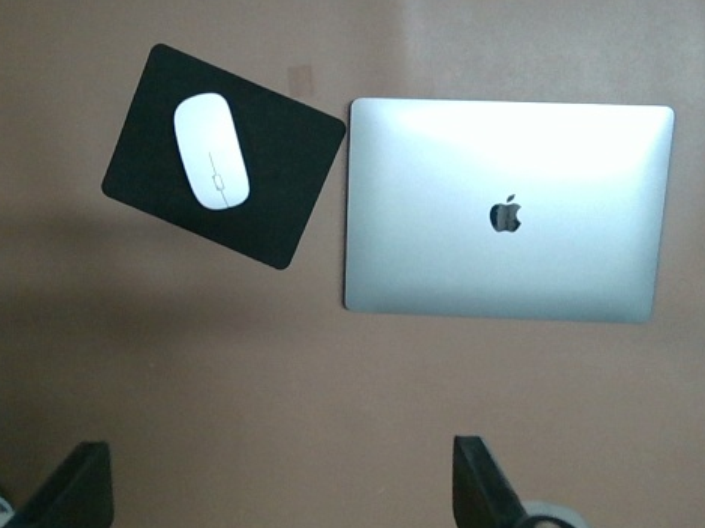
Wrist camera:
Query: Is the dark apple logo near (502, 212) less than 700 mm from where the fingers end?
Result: yes
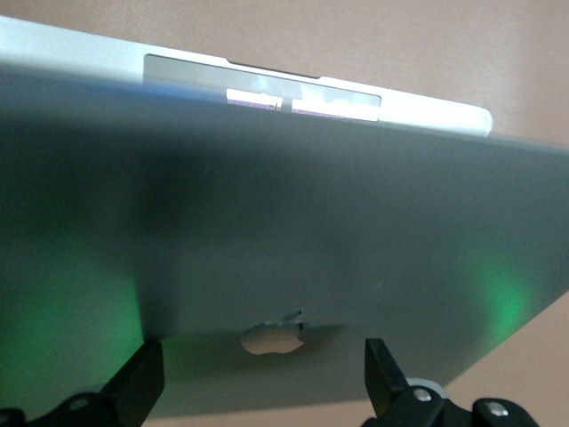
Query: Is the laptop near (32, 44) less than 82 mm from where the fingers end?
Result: no
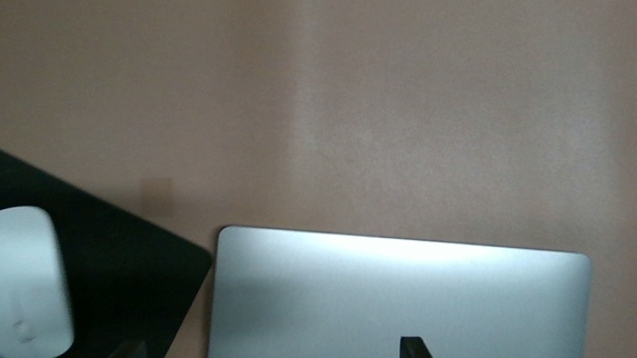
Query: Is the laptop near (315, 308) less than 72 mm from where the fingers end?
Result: no
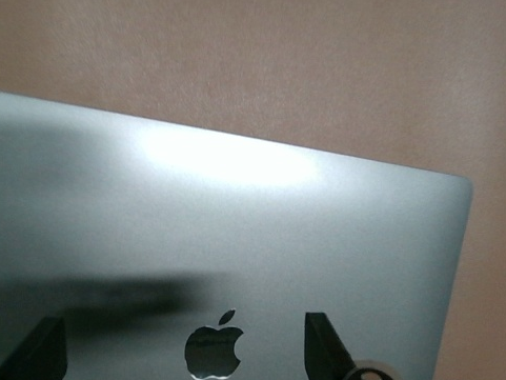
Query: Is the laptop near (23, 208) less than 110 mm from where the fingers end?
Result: yes
